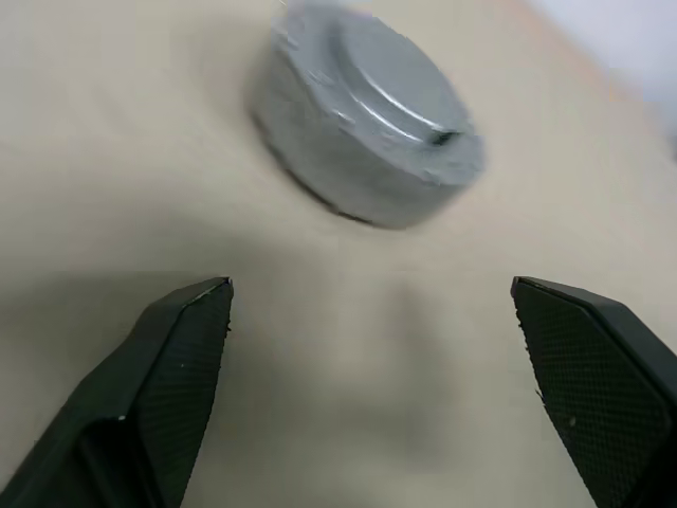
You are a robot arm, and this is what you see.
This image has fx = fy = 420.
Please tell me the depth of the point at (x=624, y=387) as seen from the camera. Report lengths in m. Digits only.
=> 0.06
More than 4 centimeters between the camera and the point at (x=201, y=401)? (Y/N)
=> Y
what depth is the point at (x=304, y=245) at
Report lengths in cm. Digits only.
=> 12
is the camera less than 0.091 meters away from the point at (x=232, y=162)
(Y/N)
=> N
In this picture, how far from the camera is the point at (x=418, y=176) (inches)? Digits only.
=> 5
